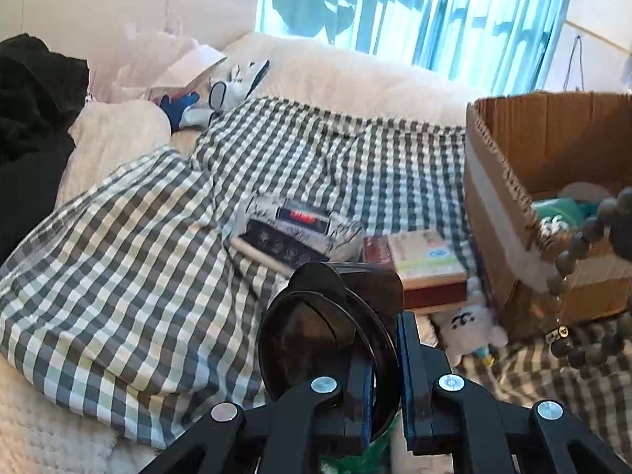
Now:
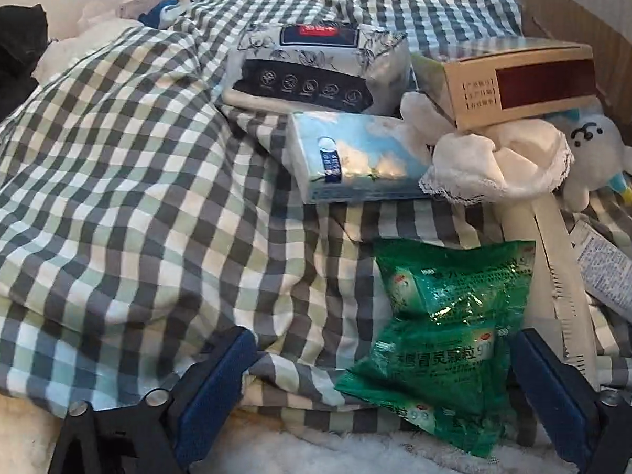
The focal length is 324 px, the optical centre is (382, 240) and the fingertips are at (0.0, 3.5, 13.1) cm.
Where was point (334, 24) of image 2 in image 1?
[314, 212]
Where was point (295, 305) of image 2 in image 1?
[266, 399]
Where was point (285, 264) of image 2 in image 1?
[262, 375]
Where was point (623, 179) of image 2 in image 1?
[487, 349]
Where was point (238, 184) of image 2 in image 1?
[239, 318]
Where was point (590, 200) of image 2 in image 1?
[463, 360]
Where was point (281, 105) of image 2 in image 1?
[269, 261]
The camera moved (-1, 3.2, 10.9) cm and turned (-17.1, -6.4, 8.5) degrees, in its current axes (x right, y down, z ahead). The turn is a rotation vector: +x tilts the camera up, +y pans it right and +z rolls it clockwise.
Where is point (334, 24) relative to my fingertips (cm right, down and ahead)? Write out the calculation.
Match in image 1: (314, 212)
Lens distortion: too large to triangulate
Depth ≈ 17.3 cm
Right of the camera ≈ -3.1 cm
Down from the camera ≈ -13.9 cm
Offset = (right, down, depth) - fingertips = (-3.1, -13.9, 17.3) - (0.0, 3.5, 13.1) = (-3.1, -17.4, 4.2) cm
Between the fingers? no
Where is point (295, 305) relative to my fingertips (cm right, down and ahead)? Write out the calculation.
Match in image 1: (266, 399)
Lens distortion: too large to triangulate
Depth ≈ 13.7 cm
Right of the camera = (x - centre x) * depth / focal length = (295 - 382) * 13.7 / 324 = -3.7 cm
Down from the camera = (y - centre y) * depth / focal length = (305 - 240) * 13.7 / 324 = 2.7 cm
Offset = (right, down, depth) - fingertips = (-3.7, 2.7, 13.7) - (0.0, 3.5, 13.1) = (-3.7, -0.8, 0.6) cm
Between the fingers? maybe
